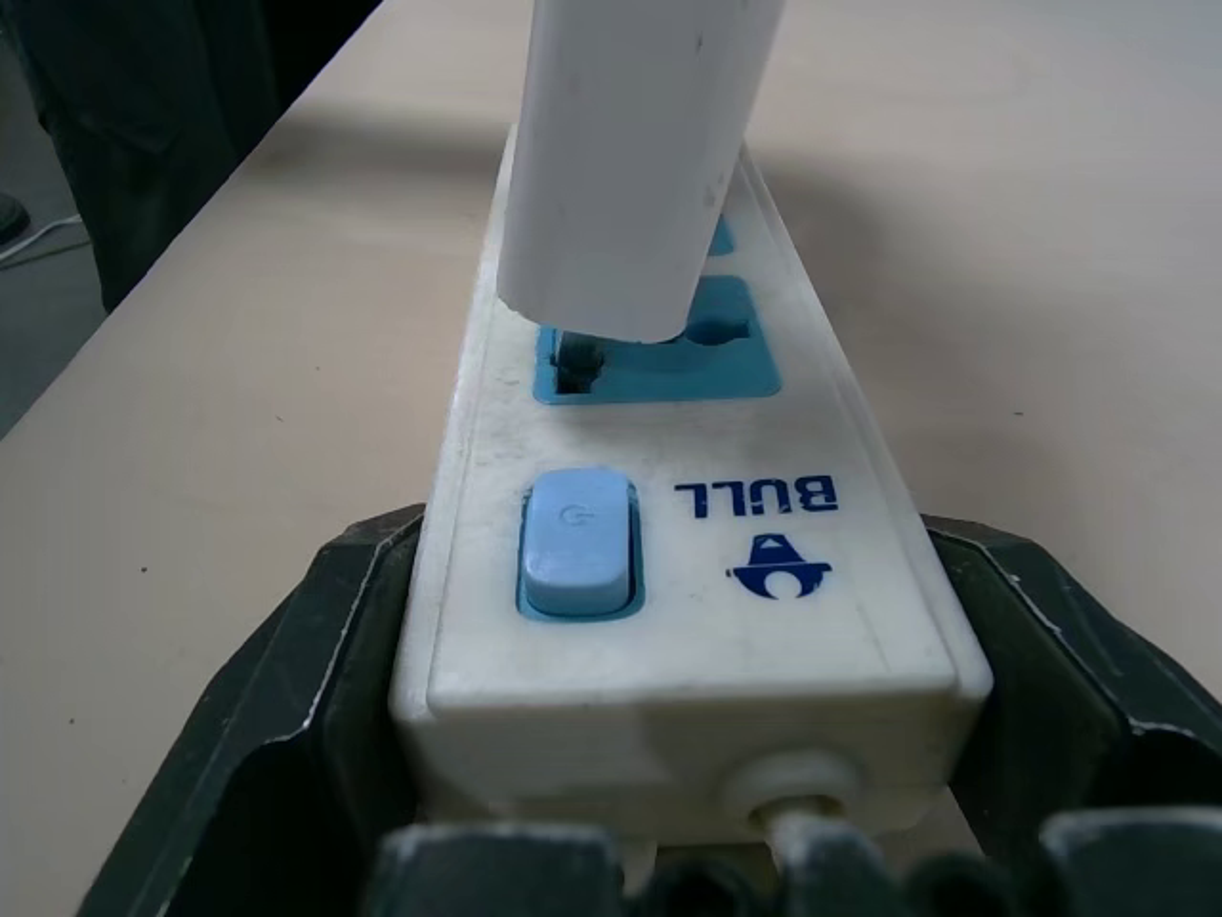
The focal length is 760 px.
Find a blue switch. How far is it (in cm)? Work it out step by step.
Location: (571, 543)
Endpoints: (520, 544), (638, 544)
Size in the image = 638 - 520 = 118 px
Actual size ≈ 1.2 cm
Distance from the camera = focal length · actual size / size in the image = 760 · 1.2 / 118 = 7.7 cm
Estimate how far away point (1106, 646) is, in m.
0.062
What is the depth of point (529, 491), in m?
0.079
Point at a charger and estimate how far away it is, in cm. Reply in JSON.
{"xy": [629, 144], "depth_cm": 6.9}
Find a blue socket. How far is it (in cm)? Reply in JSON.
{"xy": [718, 363], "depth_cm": 9.5}
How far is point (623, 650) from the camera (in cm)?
6.8
